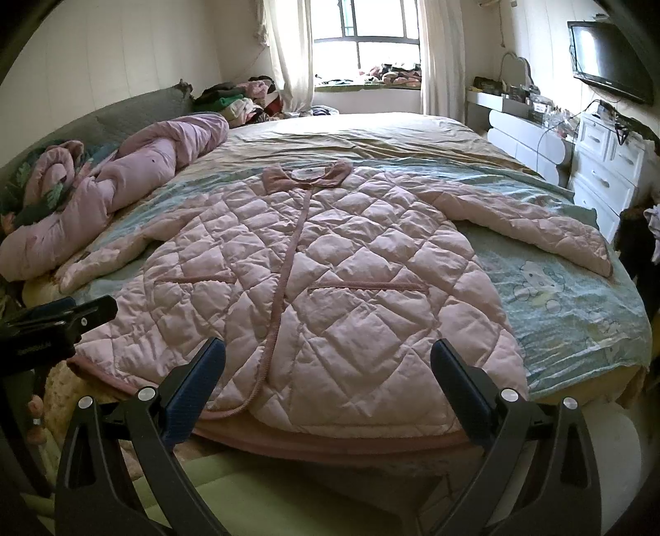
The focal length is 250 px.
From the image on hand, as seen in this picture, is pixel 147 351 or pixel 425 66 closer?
pixel 147 351

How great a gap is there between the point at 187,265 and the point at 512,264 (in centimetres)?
50.9

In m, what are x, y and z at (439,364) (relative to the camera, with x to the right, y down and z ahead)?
(0.048, 0.041, 0.098)

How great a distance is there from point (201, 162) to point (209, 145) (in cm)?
23.8

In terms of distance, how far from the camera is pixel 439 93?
6.854 feet

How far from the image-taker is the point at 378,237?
0.367 meters

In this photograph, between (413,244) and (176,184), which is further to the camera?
(176,184)

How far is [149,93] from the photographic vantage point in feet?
4.316

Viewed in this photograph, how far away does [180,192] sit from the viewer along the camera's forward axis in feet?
2.573

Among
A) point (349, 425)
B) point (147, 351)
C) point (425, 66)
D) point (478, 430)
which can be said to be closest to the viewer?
point (478, 430)

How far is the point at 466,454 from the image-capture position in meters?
0.160

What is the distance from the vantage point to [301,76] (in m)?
2.146

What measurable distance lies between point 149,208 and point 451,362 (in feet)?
3.175

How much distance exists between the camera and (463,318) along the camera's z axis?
22.7 centimetres

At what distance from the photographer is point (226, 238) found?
1.359ft

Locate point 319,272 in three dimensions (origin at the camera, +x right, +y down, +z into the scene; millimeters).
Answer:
(-12, 2, 318)

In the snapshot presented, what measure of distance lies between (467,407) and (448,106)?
3.116 meters
